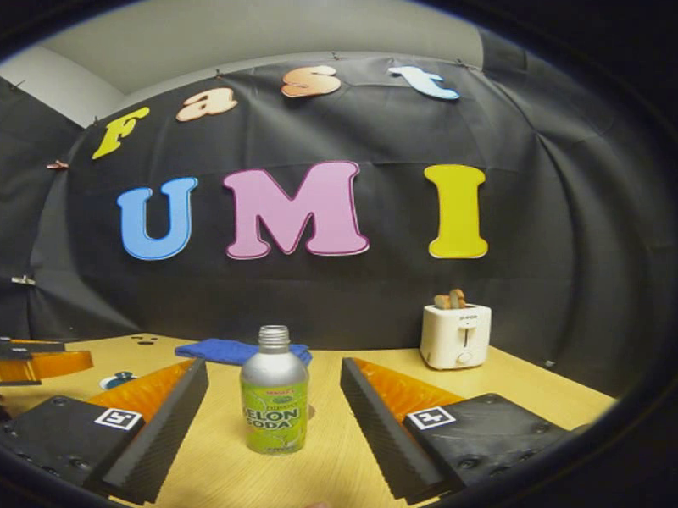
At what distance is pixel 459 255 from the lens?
664 mm

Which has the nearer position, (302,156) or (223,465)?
(223,465)

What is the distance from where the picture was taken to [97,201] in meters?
0.54

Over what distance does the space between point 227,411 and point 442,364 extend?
452 millimetres

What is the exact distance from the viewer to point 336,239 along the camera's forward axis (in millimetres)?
669

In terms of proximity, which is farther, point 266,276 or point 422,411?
point 266,276

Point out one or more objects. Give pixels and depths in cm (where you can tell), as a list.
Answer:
- towel (227, 349)
- bottle (273, 394): 20.5 cm
- toaster (456, 334): 48.7 cm

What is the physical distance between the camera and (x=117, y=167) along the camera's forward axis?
1.864 feet

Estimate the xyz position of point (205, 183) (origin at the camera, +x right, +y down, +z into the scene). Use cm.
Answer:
(-38.3, -25.4, 66.9)

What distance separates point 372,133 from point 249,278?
0.60m

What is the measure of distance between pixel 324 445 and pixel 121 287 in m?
0.86

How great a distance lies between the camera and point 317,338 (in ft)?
2.21

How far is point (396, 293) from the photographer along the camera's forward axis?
671 millimetres

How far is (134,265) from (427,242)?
93.0cm

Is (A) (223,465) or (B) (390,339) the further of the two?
(B) (390,339)

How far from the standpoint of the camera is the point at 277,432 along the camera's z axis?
0.20 m

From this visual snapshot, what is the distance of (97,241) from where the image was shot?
1.831 feet

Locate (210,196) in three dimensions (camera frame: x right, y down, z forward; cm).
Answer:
(-36.3, -20.3, 66.7)
